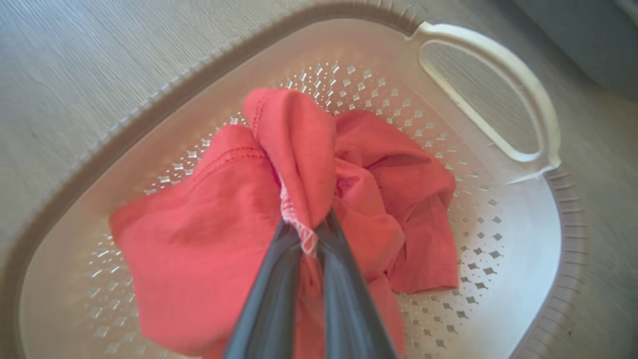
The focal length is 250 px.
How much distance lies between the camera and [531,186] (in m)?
0.15

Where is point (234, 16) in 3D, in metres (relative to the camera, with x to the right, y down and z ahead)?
(-0.111, -0.208, 0.320)

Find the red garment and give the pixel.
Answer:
[200, 244]

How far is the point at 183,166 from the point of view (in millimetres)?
172

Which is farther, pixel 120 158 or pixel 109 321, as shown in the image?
pixel 109 321

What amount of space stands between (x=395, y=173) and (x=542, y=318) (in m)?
0.13

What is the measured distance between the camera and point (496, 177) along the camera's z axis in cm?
16.7

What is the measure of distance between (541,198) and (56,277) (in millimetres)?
290

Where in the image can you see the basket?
(502, 298)

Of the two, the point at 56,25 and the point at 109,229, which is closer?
the point at 109,229

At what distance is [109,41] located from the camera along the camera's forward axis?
300mm

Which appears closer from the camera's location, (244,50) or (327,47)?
(244,50)

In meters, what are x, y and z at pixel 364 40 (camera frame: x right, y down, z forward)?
(0.032, -0.091, 0.166)

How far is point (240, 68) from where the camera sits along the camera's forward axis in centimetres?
14.7

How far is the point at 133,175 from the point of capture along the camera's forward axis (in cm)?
14.5

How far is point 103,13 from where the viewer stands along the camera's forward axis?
0.30m

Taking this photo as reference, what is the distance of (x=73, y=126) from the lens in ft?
0.91

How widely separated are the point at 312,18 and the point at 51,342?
0.767 feet

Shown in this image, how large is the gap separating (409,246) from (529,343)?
0.10m
